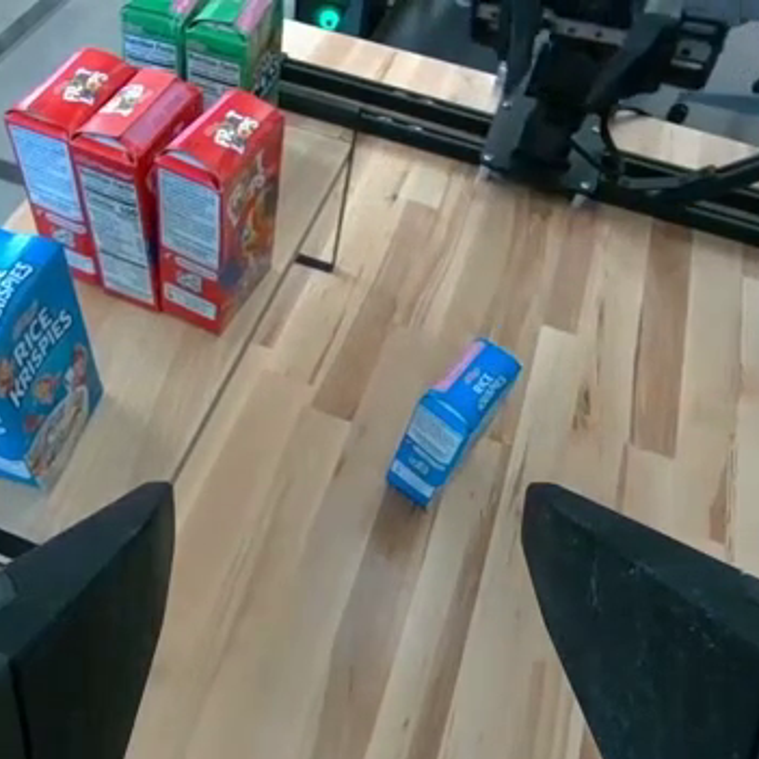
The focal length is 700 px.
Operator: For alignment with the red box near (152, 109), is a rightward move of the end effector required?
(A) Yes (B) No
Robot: B
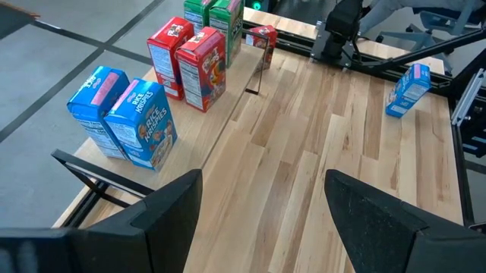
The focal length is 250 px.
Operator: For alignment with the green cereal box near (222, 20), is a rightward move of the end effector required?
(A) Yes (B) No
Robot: B
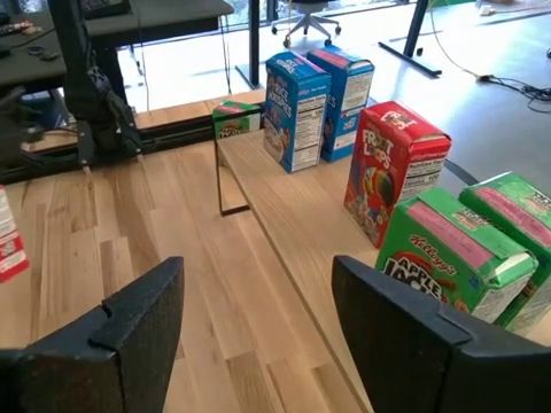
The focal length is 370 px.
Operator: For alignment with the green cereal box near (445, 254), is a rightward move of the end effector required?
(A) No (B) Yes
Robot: B
